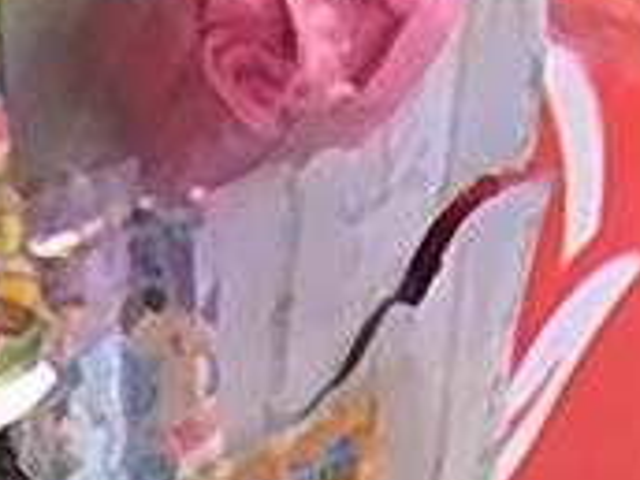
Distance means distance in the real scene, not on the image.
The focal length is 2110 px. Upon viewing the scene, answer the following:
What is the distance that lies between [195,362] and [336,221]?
5.7cm

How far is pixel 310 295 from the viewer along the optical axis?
0.475 m

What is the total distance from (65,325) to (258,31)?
2.69 inches

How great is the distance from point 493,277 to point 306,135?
0.437 feet

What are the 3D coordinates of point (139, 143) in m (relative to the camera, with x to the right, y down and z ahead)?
(-0.034, -0.018, 0.397)

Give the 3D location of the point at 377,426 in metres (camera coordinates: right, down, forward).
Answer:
(0.014, 0.044, 0.504)

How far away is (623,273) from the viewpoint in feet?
1.989

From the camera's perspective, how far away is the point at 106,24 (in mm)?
388

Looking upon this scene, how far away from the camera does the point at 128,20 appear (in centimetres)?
38.3

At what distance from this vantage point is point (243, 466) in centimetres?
47.7

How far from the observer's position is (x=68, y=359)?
15.97 inches

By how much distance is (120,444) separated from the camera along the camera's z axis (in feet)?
1.385

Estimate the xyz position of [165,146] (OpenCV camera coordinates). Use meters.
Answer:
(-0.029, -0.017, 0.395)

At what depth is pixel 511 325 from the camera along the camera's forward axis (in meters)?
0.549

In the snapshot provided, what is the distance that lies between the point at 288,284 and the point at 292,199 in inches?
0.88

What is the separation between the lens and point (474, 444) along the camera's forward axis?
0.553 metres
